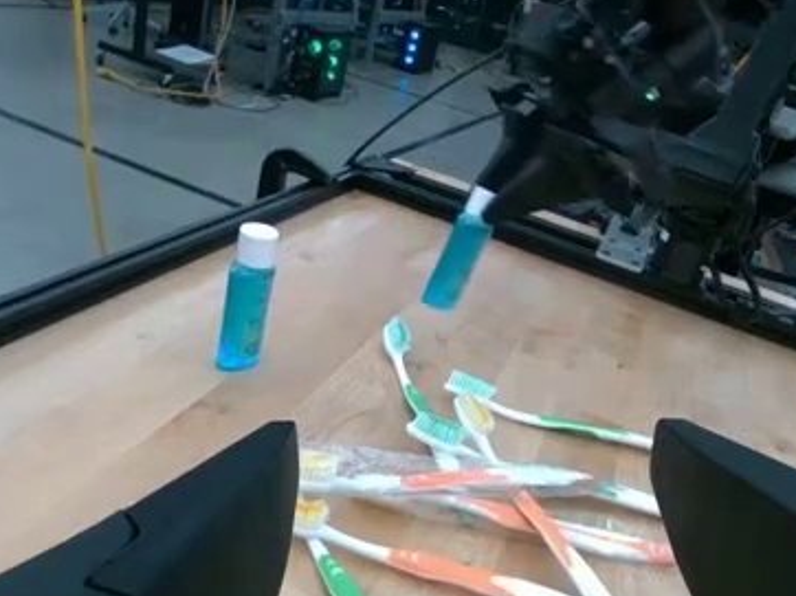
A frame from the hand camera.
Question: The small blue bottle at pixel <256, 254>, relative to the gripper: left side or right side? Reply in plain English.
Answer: The small blue bottle at pixel <256, 254>? left.

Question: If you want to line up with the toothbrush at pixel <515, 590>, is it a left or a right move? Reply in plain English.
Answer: Hmm, right.

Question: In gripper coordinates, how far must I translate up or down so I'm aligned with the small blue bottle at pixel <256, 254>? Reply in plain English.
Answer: You'd move 0.049 m down.

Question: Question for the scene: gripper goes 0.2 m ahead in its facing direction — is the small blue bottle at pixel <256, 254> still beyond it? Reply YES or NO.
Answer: YES.

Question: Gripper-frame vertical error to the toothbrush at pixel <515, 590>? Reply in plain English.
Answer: The gripper should go 0.174 m down.

